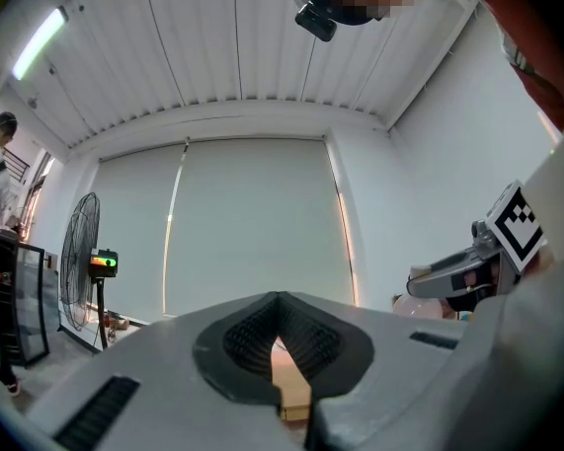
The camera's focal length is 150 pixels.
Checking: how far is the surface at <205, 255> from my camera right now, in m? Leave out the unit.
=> 1.20
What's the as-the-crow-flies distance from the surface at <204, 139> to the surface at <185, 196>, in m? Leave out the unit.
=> 0.84
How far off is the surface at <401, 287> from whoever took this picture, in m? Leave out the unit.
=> 1.15
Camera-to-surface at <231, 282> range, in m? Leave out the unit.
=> 1.17
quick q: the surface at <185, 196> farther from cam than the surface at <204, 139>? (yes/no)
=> no
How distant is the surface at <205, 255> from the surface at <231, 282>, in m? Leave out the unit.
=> 0.33
